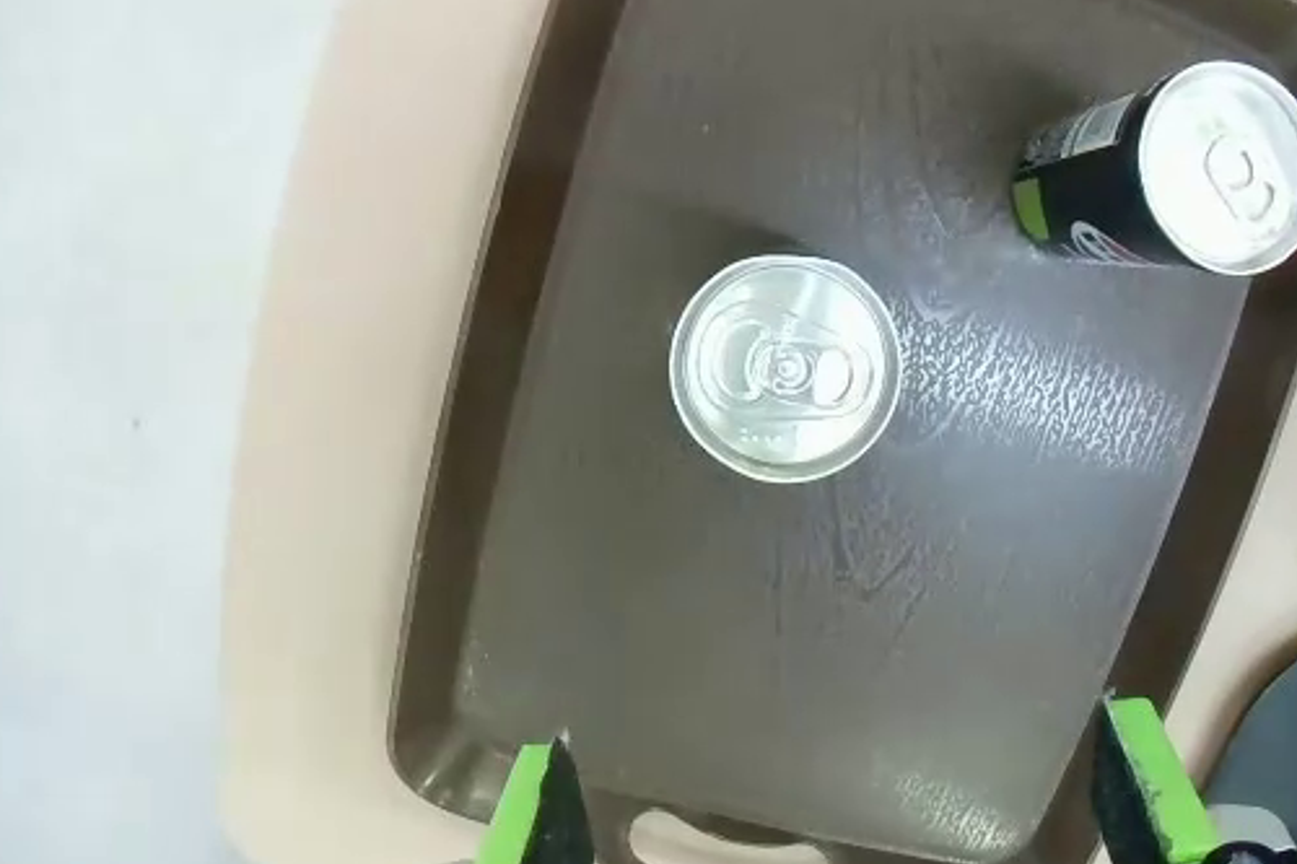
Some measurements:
### Any idea how wide the can at x=787, y=343 is, in mm?
51

### How far is the brown tray from where the picture was taken, in mm?
301

### How far off is the can at x=787, y=343 from whoever took this picture, in mm?
207

